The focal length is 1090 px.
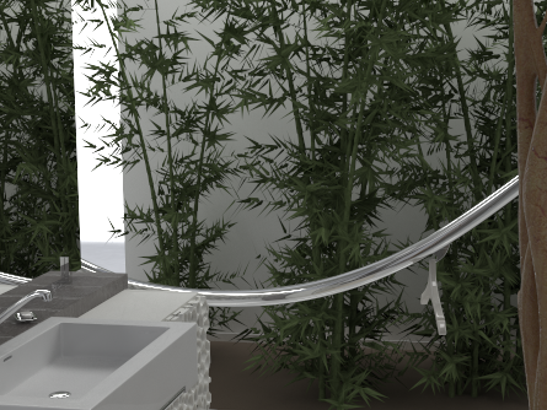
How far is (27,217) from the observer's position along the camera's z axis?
9.68ft

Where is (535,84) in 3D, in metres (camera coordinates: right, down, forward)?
(0.49, -0.23, 2.03)

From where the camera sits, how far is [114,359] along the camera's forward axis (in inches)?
108

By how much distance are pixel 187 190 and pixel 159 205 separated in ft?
2.13

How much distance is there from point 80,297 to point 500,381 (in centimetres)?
276

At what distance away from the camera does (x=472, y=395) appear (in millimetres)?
5327

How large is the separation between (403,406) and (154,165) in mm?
2109

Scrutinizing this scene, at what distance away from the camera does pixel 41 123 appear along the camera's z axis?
3.01 m

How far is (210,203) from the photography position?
6.31m

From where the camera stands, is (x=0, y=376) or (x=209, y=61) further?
(x=209, y=61)

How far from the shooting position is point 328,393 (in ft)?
17.8

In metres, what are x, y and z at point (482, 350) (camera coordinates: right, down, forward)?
(1.03, 0.71, 5.37)

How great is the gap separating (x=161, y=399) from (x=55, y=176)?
2.93ft

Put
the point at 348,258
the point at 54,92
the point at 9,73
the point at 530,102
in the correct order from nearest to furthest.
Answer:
the point at 530,102
the point at 9,73
the point at 54,92
the point at 348,258

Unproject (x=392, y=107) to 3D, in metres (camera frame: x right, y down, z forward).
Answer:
(0.55, -0.45, 5.04)

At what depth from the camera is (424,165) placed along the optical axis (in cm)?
523

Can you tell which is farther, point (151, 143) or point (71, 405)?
point (151, 143)

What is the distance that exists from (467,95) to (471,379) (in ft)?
5.06

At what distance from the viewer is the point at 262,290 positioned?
12.5 ft

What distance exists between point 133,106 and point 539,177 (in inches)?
165

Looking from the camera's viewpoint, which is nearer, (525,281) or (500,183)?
(525,281)

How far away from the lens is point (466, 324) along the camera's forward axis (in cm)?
532

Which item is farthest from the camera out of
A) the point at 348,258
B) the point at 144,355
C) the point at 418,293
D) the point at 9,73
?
the point at 418,293
